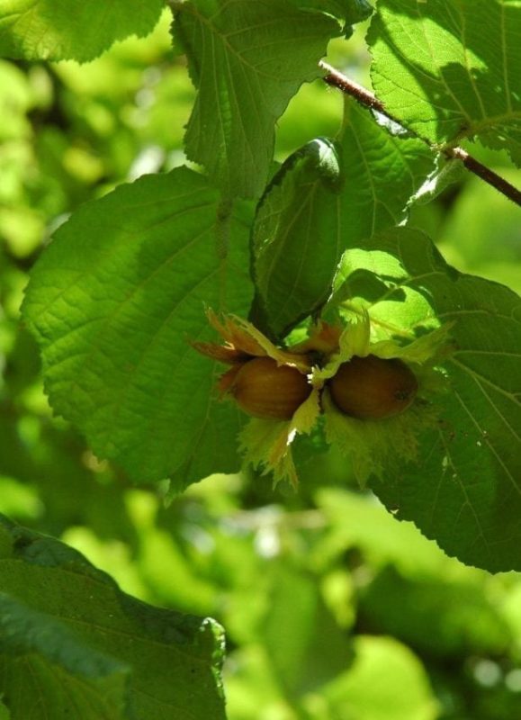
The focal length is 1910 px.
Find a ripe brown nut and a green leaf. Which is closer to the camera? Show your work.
Ripe brown nut: pixel (372, 387), depth ≈ 37.5 cm
Green leaf: pixel (142, 322), depth ≈ 44.5 cm
Compare the depths: 37.5 < 44.5
Closer: ripe brown nut
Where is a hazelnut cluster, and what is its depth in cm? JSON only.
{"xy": [327, 390], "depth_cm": 37.9}
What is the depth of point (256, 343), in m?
0.38
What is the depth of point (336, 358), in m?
0.38
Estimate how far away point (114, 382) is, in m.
0.45
